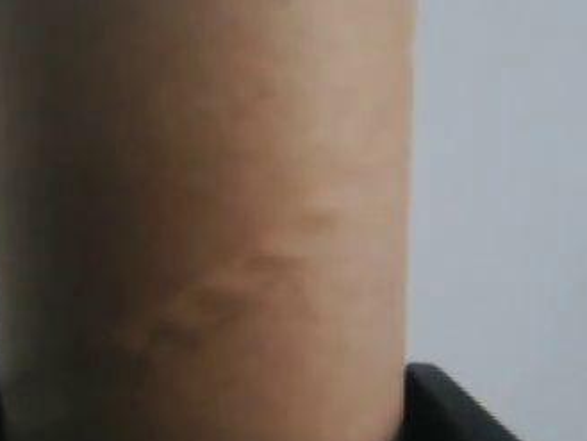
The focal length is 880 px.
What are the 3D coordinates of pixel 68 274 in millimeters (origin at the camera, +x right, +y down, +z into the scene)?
(-23, 6, 89)

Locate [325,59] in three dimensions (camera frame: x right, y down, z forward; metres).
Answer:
(0.003, -0.016, 0.086)

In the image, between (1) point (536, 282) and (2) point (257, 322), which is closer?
(2) point (257, 322)

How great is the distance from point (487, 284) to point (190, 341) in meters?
0.497

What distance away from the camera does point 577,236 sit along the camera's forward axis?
21.99 inches

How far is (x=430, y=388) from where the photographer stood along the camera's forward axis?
10.9 cm

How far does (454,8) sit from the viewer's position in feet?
1.852

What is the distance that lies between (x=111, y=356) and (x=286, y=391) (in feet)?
0.061

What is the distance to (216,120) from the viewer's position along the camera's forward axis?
0.083 meters

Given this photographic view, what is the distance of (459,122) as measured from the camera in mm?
566

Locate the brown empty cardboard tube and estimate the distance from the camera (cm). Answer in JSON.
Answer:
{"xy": [200, 261], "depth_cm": 8.7}

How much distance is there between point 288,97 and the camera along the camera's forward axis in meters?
0.085

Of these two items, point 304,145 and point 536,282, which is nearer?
point 304,145

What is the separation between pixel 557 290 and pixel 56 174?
20.16 inches

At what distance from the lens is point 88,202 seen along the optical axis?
0.086 metres

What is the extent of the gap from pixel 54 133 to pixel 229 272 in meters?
0.022

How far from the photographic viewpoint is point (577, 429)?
56.4cm
